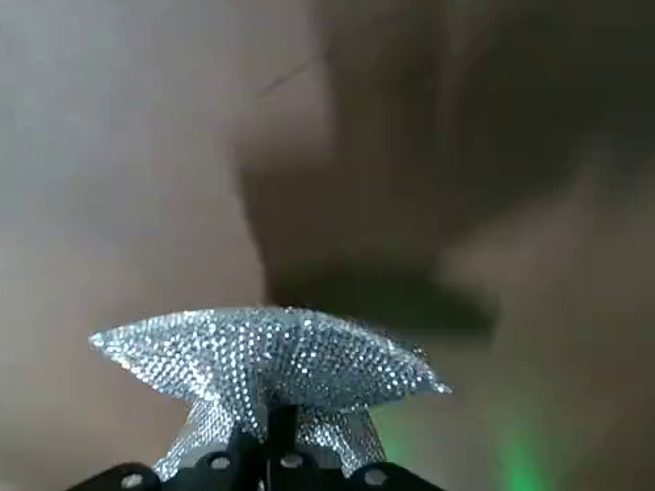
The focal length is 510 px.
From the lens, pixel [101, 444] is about 33.5 centimetres away.
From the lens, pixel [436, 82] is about 11.2 centimetres away.
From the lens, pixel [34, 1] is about 9.9 centimetres away.
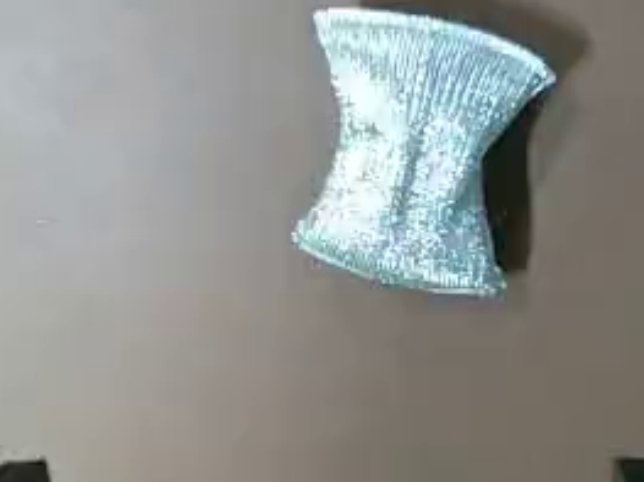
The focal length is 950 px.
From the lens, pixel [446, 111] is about 36.1 centimetres away.
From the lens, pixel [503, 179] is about 38.9 centimetres away.
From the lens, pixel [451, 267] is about 39.3 centimetres away.
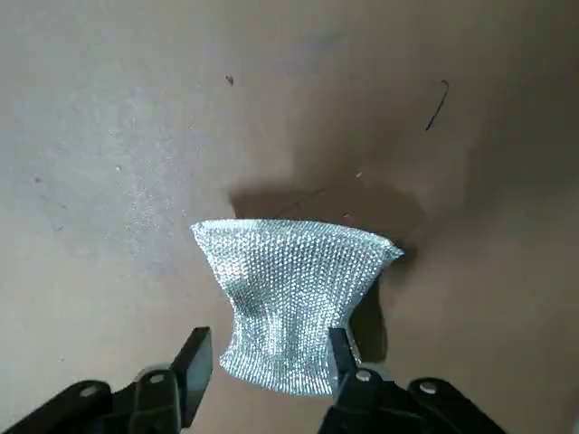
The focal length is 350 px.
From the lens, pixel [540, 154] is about 14.3 centimetres away.
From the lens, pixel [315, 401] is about 23.2 centimetres away.
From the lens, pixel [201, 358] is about 13.0 centimetres away.
